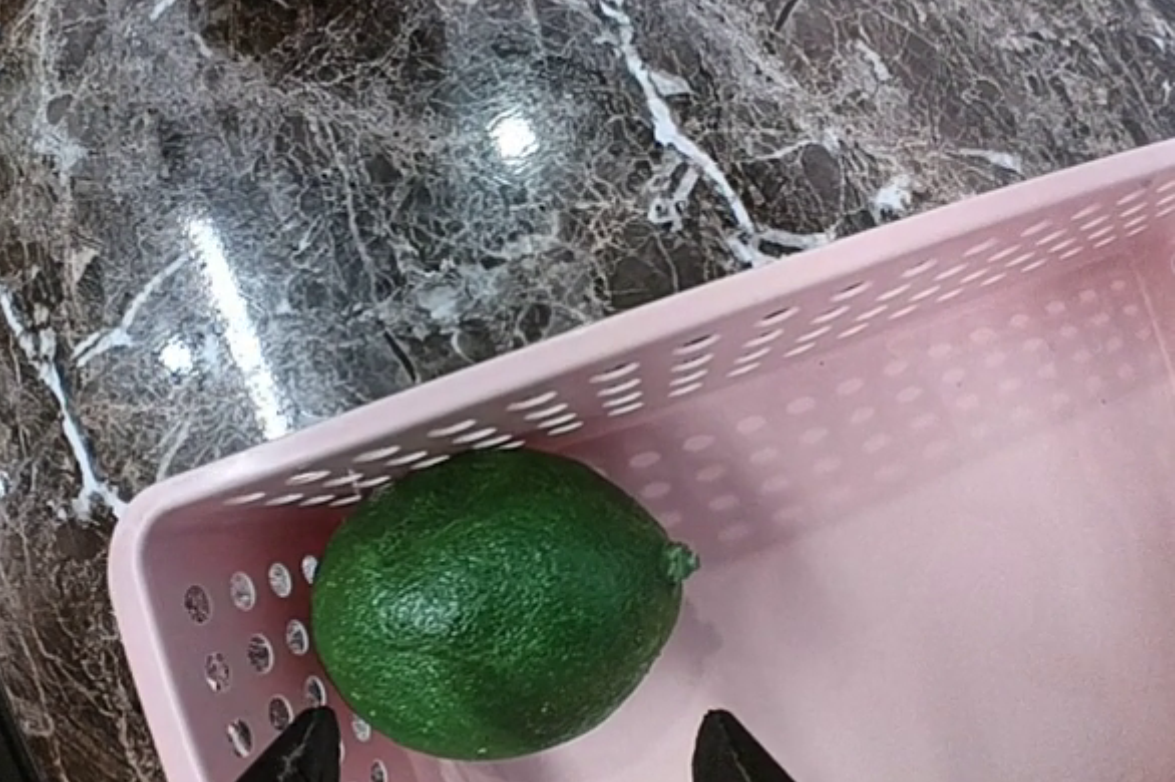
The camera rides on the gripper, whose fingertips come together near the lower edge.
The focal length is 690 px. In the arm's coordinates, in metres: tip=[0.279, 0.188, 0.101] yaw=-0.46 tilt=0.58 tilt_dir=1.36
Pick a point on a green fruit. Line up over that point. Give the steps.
Green fruit: at (496, 606)
Where the gripper would land: (538, 699)
Error right in the image ≈ -0.008 m
Error up in the image ≈ 0.017 m
Image right, in the arm's axes = (cos(yaw), sin(yaw)) = (cos(-0.46), sin(-0.46)) = (0.896, -0.444)
Image up, in the arm's axes = (-sin(yaw), cos(yaw)) = (0.444, 0.896)
Move = error right · image right + error up · image up = -0.008 · (0.896, -0.444) + 0.017 · (0.444, 0.896) = (0.000, 0.019) m
Target = tip + move = (0.279, 0.188) + (0.000, 0.019) = (0.279, 0.207) m
Length of the move = √(0.000² + 0.019²) = 0.019 m
Lined up before the move (within 0.02 m)? 0.019 < 0.02, so yes
